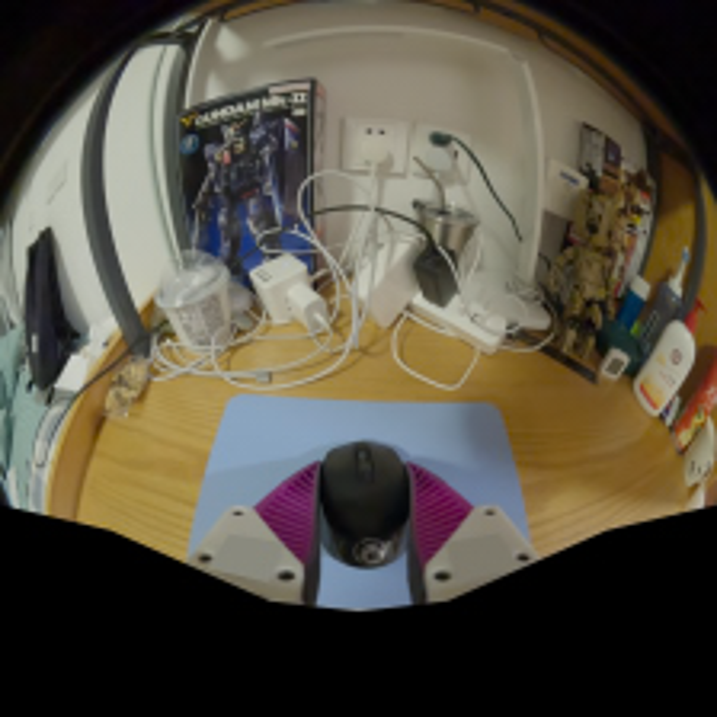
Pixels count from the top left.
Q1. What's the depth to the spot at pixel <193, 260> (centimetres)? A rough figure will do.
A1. I'd estimate 28 cm.

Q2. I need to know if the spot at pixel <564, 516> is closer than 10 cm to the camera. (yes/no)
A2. No.

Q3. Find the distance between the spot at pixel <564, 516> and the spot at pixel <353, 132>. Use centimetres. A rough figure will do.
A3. It's about 51 cm.

